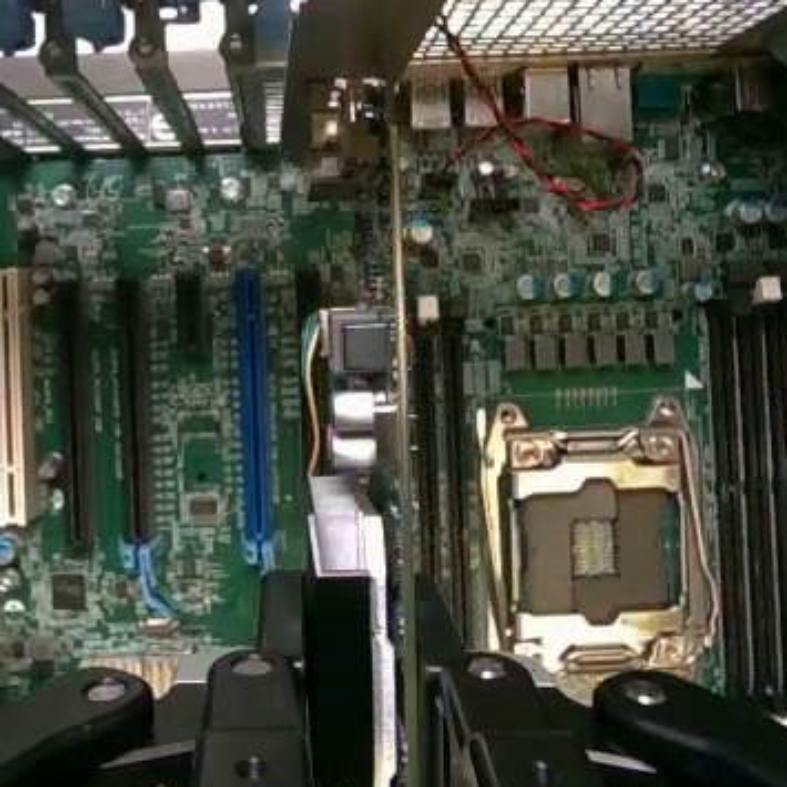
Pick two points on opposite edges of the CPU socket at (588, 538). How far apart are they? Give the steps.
True size ≈ 7.5 cm
Edge pixels: (488, 547), (700, 530)
Apparent size = √((700 - 488)² + (547 - 530)²) = 213 px
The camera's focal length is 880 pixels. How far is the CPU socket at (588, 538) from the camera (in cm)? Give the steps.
Depth = focal length · true size / apparent size = 880 · 7.5 / 213 = 31.0 cm
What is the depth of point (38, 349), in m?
0.303
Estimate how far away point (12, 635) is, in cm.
29.9
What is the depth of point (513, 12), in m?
0.229
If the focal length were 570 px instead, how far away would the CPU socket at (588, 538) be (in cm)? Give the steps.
Depth = focal length · true size / apparent size = 570 · 7.5 / 213 = 20.1 cm
